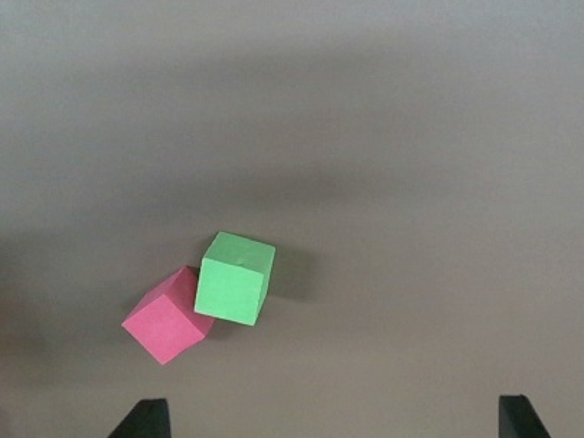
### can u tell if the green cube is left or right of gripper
left

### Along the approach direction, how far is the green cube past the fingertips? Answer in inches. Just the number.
13.8

